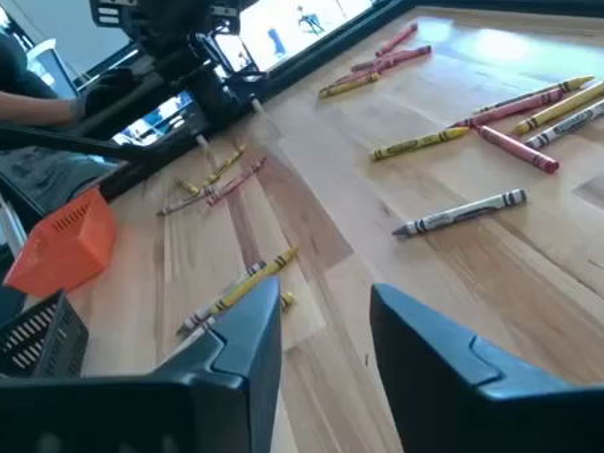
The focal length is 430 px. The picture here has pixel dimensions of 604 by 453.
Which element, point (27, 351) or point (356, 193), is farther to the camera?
point (27, 351)

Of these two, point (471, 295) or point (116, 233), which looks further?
point (116, 233)

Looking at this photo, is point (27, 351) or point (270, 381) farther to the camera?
point (27, 351)

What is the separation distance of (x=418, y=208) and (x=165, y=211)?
1.166 feet

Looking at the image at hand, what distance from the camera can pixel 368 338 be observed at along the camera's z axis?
0.267 meters

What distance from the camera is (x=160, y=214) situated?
1.868 ft

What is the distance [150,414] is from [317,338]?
0.845ft

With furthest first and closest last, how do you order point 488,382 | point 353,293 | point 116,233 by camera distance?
point 116,233, point 353,293, point 488,382

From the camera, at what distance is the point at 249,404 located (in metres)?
0.062

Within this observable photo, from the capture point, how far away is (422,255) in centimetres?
29.6

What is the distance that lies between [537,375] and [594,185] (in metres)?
0.258

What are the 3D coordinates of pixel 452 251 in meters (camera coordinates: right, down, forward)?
(0.100, 0.017, 0.286)

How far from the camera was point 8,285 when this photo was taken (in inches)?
19.74

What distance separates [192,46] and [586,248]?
57.3cm

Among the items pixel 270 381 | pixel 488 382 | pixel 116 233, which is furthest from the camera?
pixel 116 233

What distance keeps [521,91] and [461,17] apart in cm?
24.8

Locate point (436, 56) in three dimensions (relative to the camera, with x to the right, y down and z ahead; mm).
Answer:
(163, -207, 519)

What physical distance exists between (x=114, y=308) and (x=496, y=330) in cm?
37.1

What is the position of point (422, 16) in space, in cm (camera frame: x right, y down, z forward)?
(18.3, -32.0, 65.0)

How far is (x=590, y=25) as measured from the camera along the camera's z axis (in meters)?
0.405

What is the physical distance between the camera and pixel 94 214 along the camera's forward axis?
21.91 inches

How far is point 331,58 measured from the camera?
0.710 metres

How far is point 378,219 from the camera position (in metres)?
0.345
